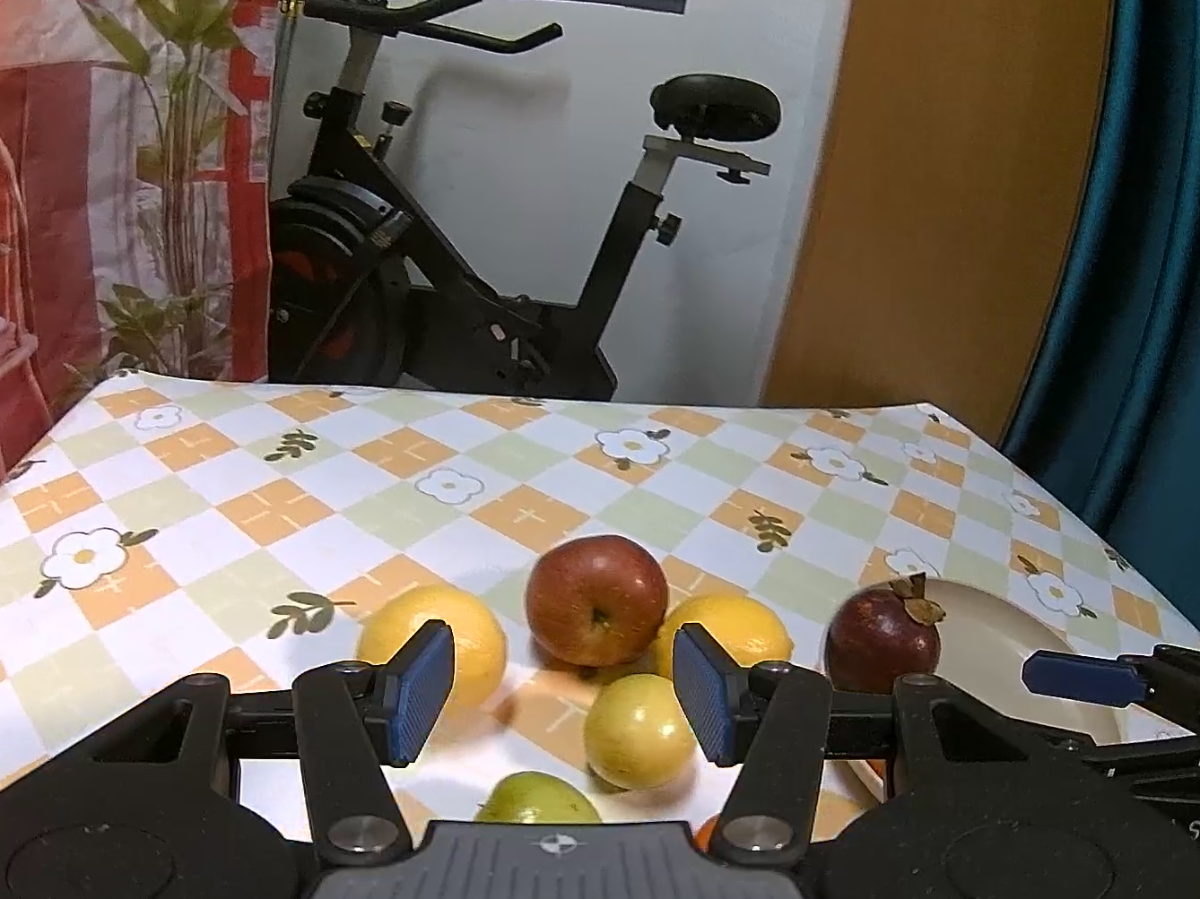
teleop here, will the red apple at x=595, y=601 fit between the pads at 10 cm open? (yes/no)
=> yes
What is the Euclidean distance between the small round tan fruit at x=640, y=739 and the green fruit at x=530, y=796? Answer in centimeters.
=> 4.6 cm
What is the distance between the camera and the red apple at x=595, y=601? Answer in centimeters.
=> 27.2 cm
